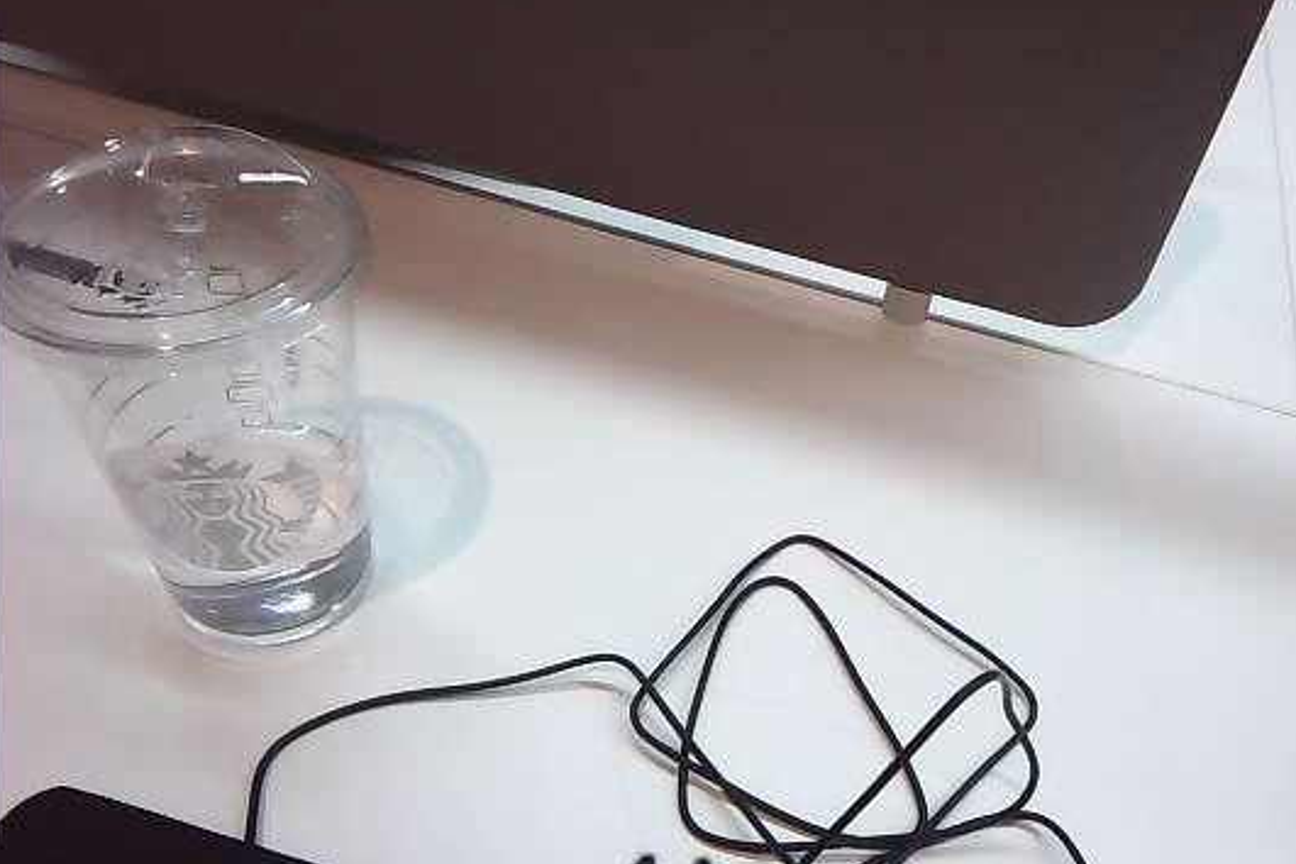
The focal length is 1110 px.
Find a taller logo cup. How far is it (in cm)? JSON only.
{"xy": [220, 381], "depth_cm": 28.8}
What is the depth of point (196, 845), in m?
0.322
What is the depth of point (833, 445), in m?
0.483
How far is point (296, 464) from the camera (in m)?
0.324
